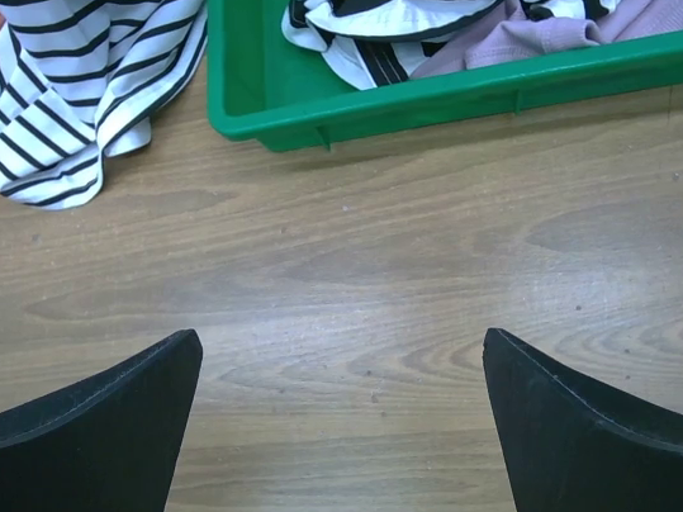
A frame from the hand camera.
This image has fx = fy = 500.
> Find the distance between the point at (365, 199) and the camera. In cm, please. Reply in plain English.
The point at (365, 199) appears at a camera distance of 34.0 centimetres.
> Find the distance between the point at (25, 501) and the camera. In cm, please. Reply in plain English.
The point at (25, 501) appears at a camera distance of 7.3 centimetres.
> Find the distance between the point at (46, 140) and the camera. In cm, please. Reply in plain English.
The point at (46, 140) appears at a camera distance of 39.5 centimetres.
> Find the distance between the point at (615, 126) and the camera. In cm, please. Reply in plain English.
The point at (615, 126) appears at a camera distance of 30.7 centimetres.
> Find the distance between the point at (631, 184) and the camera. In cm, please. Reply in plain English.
The point at (631, 184) appears at a camera distance of 29.7 centimetres.
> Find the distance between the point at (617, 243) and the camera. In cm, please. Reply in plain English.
The point at (617, 243) appears at a camera distance of 29.1 centimetres.
